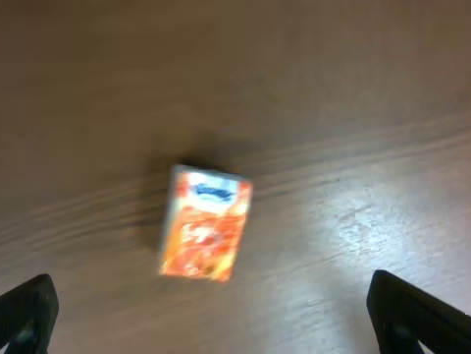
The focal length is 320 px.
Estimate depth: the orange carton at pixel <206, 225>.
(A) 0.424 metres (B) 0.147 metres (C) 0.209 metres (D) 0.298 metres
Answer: C
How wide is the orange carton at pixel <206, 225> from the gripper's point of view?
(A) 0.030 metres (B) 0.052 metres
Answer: B
